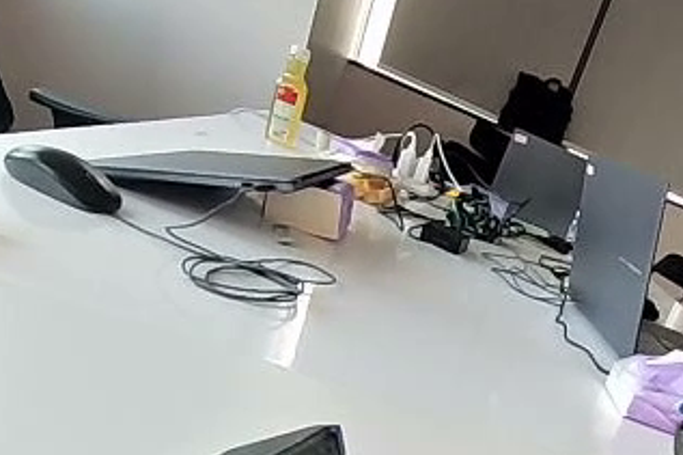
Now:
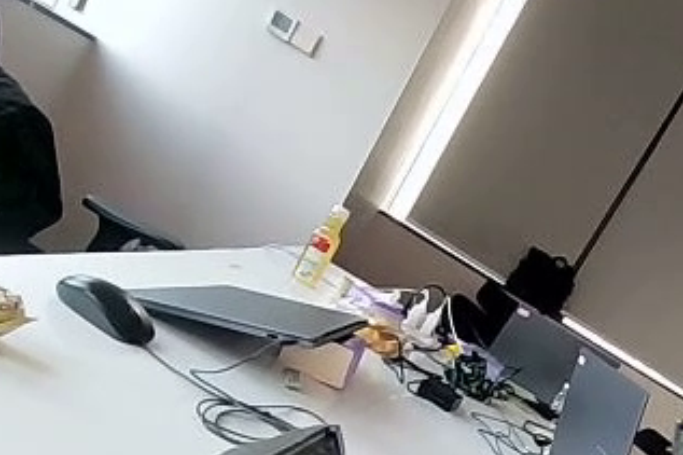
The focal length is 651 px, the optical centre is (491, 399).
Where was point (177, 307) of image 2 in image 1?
[142, 169]
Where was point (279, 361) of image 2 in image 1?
[266, 219]
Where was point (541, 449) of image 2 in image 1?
[561, 280]
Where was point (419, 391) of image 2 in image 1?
[422, 236]
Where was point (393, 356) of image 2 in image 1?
[388, 206]
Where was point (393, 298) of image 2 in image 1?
[377, 145]
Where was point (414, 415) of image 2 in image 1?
[420, 260]
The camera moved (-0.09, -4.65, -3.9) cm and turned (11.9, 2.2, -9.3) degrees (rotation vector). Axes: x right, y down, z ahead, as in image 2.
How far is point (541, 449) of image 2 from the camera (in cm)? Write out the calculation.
Match in image 1: (561, 280)
Lens distortion: small
Corrected for the turn = (561, 280) rotated by (-11.9, -2.2, 9.3) degrees = (542, 427)
Shift in y = 427 - 449 = -22 px
Pixels from centre = 427 - 399 = 28 px
Depth = (focal length * move down - pixels from centre * move ahead) / shift = (651 * (-4.65) - 28 * (-3.9)) / (-22) = (-3027.15 - (-109.2)) / (-22) = -2917.95 / (-22) = 132.6 cm
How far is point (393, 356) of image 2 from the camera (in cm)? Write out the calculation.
Match in image 1: (388, 206)
Lens distortion: small
Corrected for the turn = (388, 206) rotated by (-11.9, -2.2, 9.3) degrees = (388, 330)
Shift in y = 330 - 356 = -26 px
Pixels from centre = 330 - 399 = -69 px
Depth = (focal length * move down - pixels from centre * move ahead) / shift = (651 * (-4.65) - (-69) * (-3.9)) / (-26) = (-3027.15 - 269.1) / (-26) = -3296.25 / (-26) = 126.8 cm
